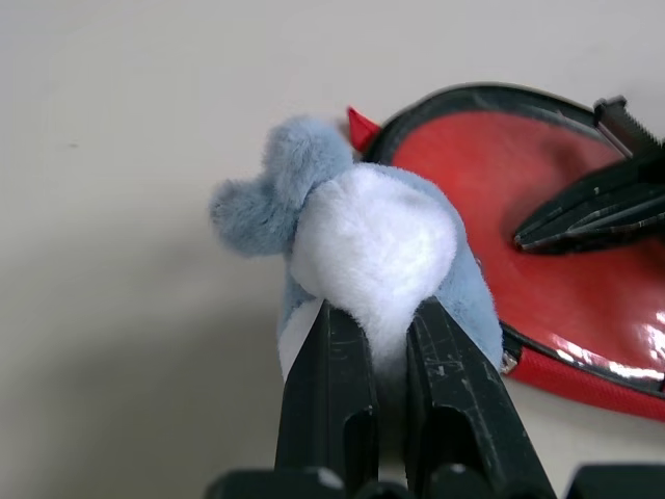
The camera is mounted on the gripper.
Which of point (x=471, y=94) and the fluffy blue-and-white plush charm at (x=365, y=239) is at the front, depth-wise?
fluffy blue-and-white plush charm at (x=365, y=239)
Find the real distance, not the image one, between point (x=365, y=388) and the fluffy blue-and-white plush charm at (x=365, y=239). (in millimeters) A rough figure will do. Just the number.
27
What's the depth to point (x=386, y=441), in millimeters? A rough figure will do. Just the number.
71
